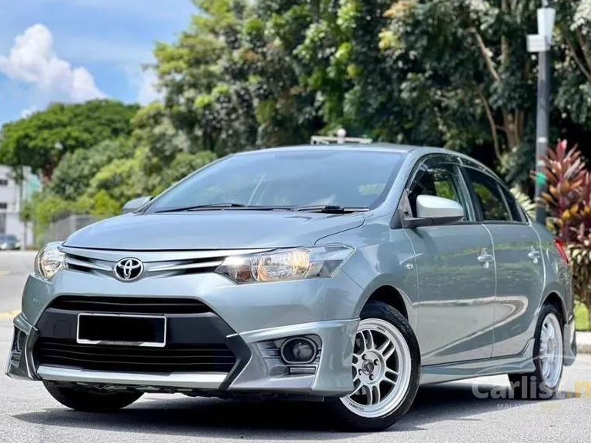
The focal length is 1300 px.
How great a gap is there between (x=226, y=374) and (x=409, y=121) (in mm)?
25334

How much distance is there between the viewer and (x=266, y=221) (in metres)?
6.52

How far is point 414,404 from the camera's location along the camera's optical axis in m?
8.21

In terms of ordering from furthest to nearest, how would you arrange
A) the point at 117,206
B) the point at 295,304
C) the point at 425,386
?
1. the point at 117,206
2. the point at 425,386
3. the point at 295,304

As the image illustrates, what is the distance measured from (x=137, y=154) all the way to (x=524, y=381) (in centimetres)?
6240

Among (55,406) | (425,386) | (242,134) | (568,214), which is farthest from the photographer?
(242,134)

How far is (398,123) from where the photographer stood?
102 ft

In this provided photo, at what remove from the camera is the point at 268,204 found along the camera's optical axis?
285 inches

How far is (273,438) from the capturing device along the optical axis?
6330mm

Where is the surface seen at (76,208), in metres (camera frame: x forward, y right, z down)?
(78.94, -13.34, -0.82)

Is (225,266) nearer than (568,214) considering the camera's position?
Yes

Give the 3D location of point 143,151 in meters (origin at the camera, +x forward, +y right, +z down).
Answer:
(63.49, -7.45, -3.45)

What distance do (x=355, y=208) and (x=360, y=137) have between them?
3107 centimetres

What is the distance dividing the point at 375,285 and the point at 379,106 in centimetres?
2446

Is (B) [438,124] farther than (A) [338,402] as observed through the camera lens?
Yes

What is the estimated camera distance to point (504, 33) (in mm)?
26135

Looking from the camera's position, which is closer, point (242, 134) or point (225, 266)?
point (225, 266)

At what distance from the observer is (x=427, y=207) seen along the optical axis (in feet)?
23.0

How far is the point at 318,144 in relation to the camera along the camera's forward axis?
26.9ft

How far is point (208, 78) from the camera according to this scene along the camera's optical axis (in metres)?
55.7

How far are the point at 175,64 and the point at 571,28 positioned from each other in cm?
3587

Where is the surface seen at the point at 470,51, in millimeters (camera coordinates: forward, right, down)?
(27636, 3738, -3623)

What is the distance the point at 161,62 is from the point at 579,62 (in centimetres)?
3829
